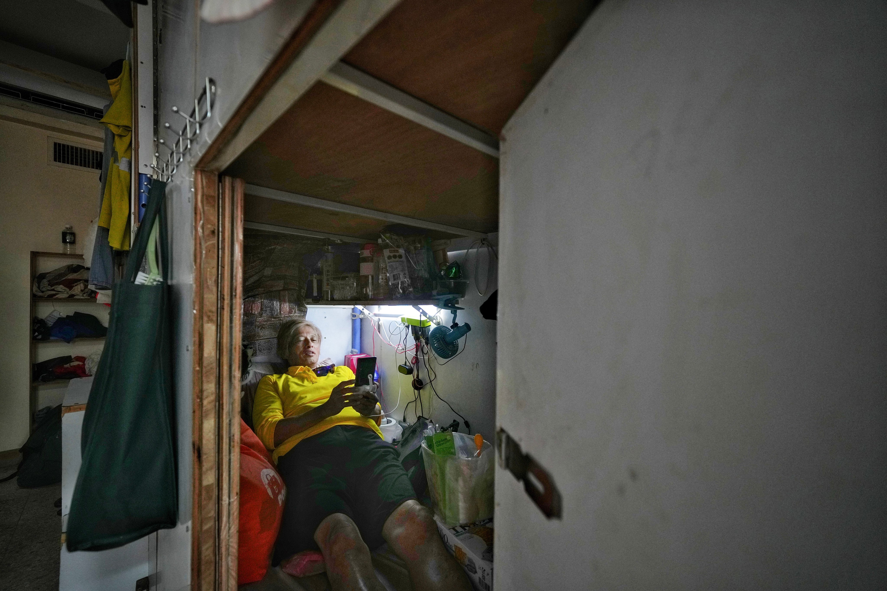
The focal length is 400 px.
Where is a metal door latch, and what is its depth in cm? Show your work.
Location: (529, 475)
Edges: (496, 433), (560, 517)
Apparent size = sqrt((560 - 496)^2 + (517 - 433)^2) = 106 px
Actual size ≈ 12.0 cm
Distance = focal length * actual size / apparent size = 400 * 12.0 / 106 = 45.3 cm
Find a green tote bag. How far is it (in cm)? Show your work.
Location: (130, 406)
Edges: (114, 547), (157, 183)
Apparent size = sqrt((157 - 114)^2 + (547 - 183)^2) = 367 px
Actual size ≈ 62.2 cm
Distance = focal length * actual size / apparent size = 400 * 62.2 / 367 = 67.8 cm
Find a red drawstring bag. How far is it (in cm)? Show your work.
Location: (256, 508)
Edges: (242, 419), (256, 580)
Apparent size = sqrt((256 - 242)^2 + (580 - 419)^2) = 162 px
Actual size ≈ 37.0 cm
Distance = focal length * actual size / apparent size = 400 * 37.0 / 162 = 91.4 cm
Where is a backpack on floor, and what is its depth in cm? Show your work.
Location: (42, 453)
Edges: (32, 487), (59, 404)
Apparent size = sqrt((59 - 32)^2 + (487 - 404)^2) = 87 px
Actual size ≈ 34.5 cm
Distance = focal length * actual size / apparent size = 400 * 34.5 / 87 = 158.6 cm
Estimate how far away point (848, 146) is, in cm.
30.7
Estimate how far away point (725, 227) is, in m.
0.329
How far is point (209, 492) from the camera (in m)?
0.685
